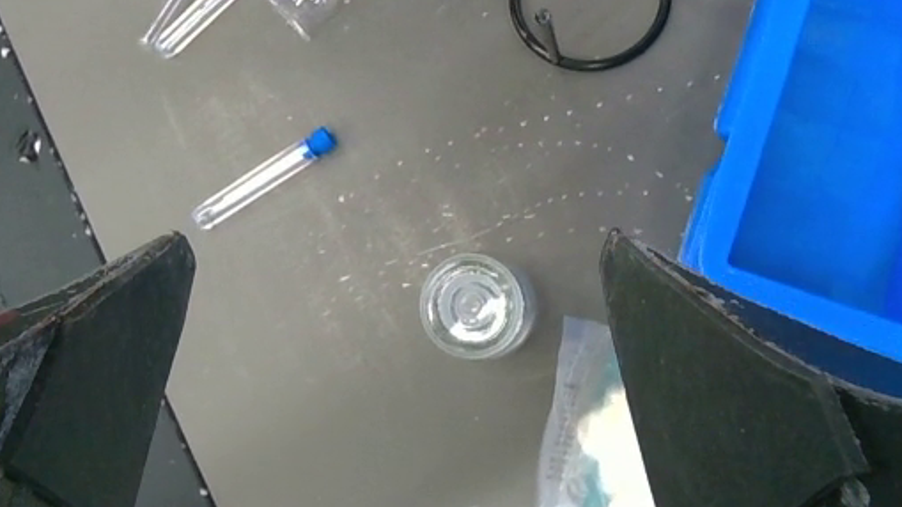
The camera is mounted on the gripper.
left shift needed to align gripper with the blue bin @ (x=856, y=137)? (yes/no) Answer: No
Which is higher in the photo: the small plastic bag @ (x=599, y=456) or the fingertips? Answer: The fingertips
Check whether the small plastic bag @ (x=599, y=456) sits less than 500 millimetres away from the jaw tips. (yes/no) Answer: Yes
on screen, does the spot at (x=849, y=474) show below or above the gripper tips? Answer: Below
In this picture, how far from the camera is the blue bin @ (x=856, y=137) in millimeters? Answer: Approx. 320 millimetres
